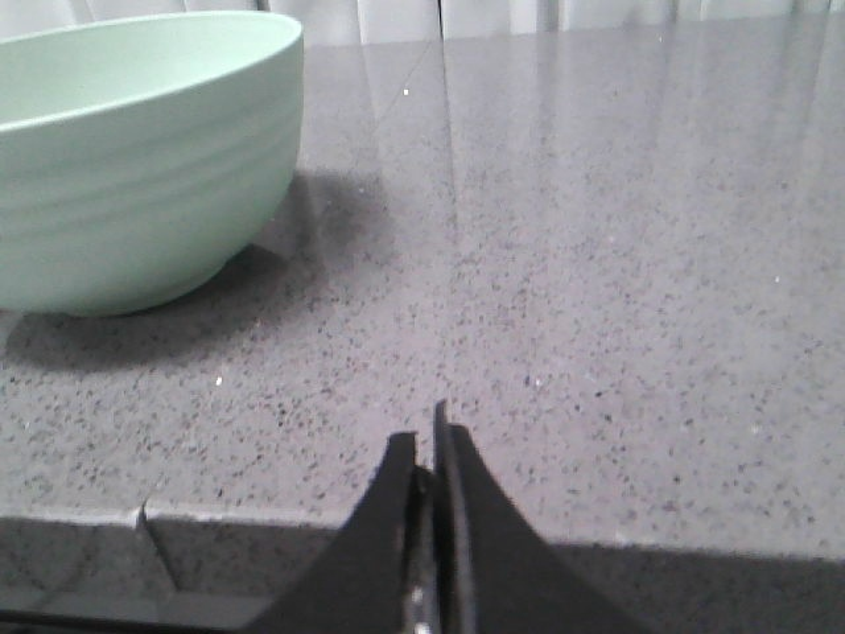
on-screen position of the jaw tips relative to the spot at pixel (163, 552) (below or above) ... above
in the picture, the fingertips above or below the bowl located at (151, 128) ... below
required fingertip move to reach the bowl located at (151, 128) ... left by 8.7 centimetres, up by 5.0 centimetres, forward by 11.1 centimetres
